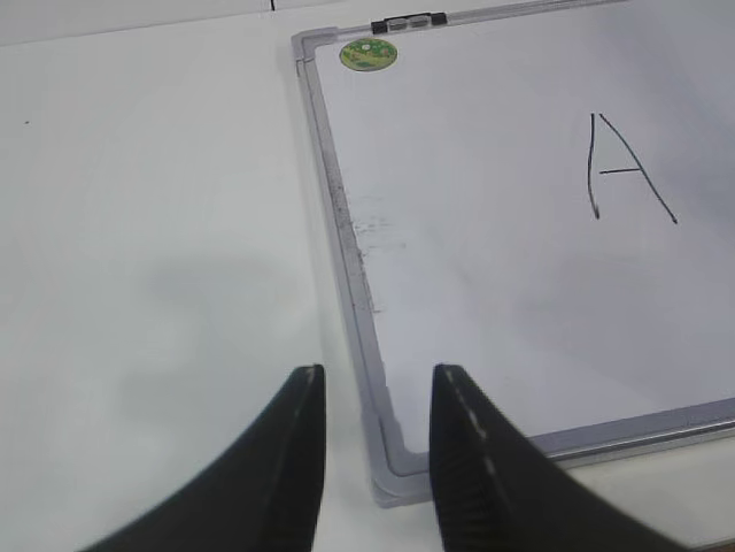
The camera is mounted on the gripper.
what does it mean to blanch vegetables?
boil them briefly, then cool them in ice water
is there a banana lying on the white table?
no, there isn't
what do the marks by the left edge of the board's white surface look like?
they're faint grey smudges and scuffs.
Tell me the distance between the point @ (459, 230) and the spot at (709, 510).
Roughly 8.7 inches
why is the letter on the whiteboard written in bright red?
it's not red, it's black
